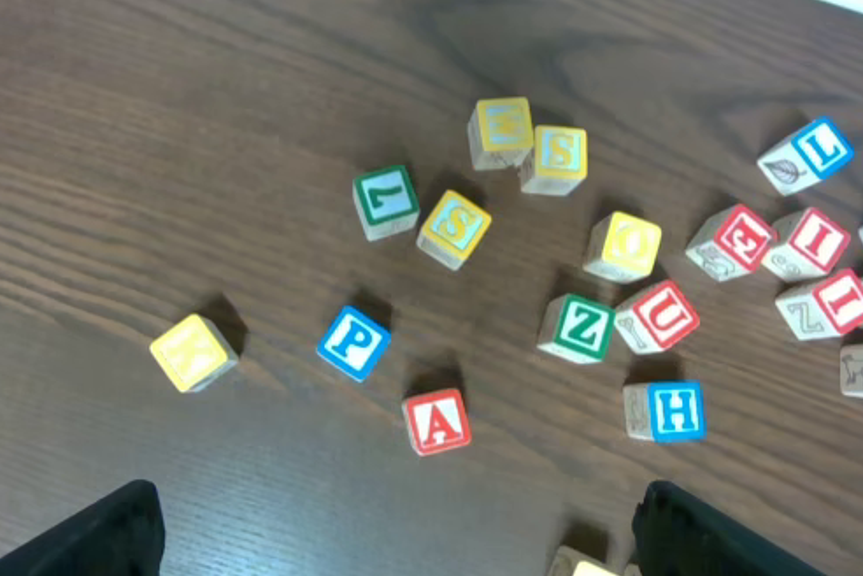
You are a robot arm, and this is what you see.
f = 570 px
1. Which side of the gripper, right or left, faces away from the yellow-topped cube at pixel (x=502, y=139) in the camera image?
left
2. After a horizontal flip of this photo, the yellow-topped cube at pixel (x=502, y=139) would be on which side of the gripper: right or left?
left
